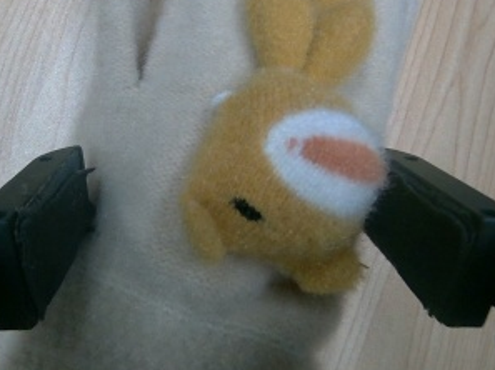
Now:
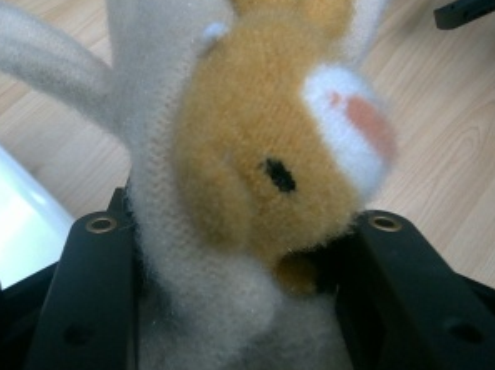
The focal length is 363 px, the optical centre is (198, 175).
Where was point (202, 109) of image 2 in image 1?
moved
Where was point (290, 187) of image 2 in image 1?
moved
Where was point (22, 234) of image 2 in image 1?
out of view
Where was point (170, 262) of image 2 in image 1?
moved
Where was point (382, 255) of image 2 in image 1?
on the gripper
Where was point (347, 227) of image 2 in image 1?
on the gripper
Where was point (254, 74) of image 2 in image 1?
moved
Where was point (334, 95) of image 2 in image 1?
moved
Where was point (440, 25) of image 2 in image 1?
out of view
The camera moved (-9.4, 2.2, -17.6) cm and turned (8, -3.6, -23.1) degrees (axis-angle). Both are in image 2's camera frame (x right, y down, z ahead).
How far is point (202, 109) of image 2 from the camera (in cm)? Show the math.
Match in image 1: it moved, so can't triangulate
Depth ≈ 7.1 cm
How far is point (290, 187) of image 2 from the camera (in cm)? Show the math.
Match in image 1: it moved, so can't triangulate
Depth ≈ 6.7 cm
